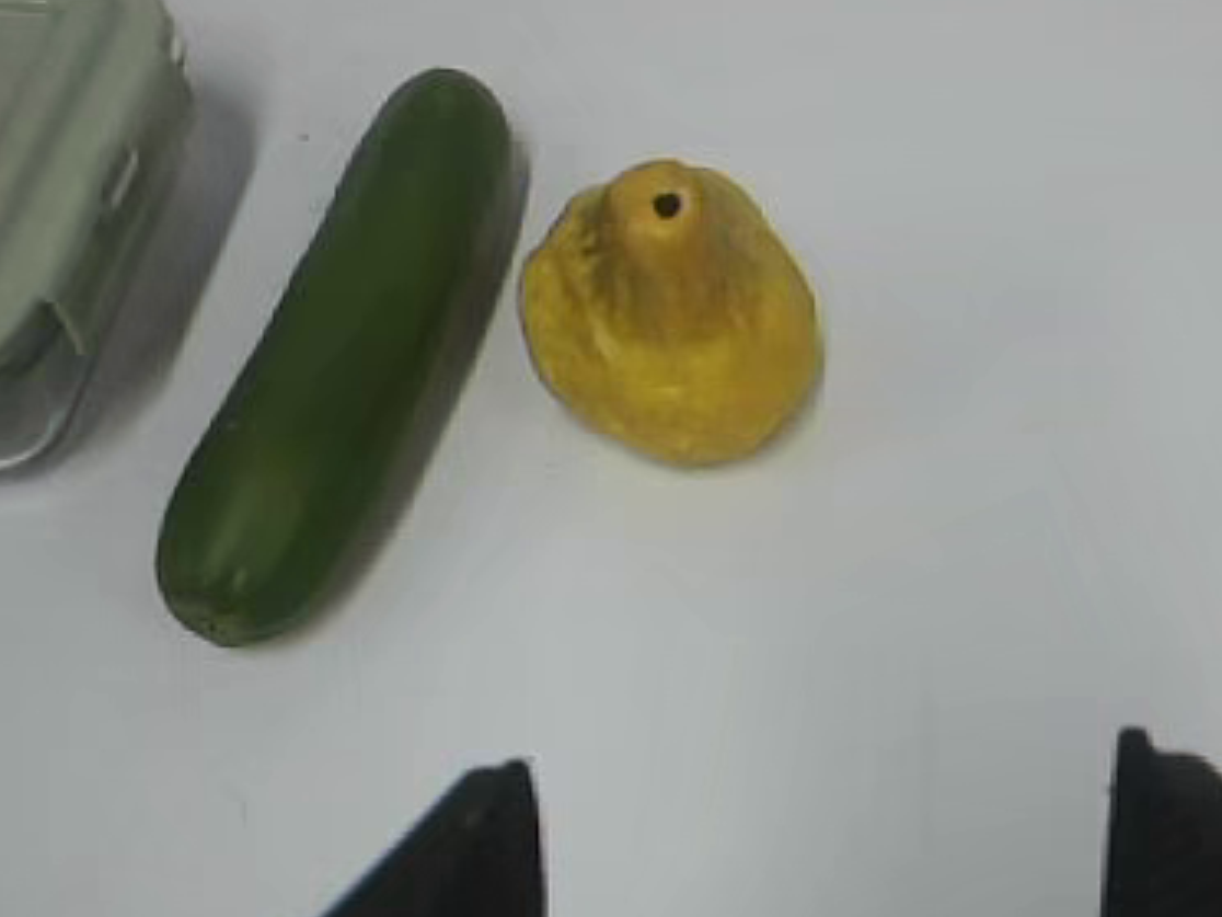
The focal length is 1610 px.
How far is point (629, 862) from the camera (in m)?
0.353
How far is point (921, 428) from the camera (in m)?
0.420
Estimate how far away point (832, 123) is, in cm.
48.2
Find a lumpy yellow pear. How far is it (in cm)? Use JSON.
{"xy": [671, 320], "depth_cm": 36.2}
